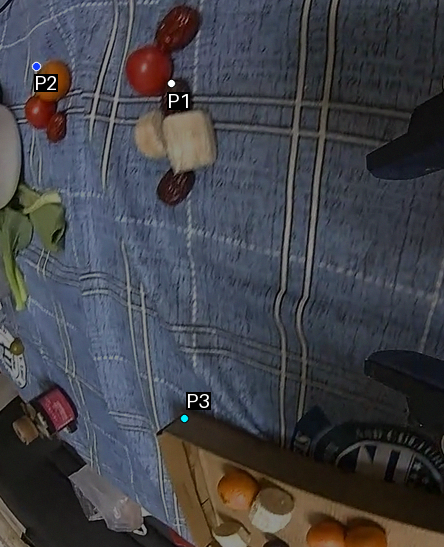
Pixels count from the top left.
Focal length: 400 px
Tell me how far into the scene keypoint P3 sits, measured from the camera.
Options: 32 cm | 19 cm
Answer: 32 cm
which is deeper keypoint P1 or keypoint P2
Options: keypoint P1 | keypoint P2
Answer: keypoint P2
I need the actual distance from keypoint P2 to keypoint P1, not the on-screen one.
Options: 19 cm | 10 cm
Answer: 19 cm
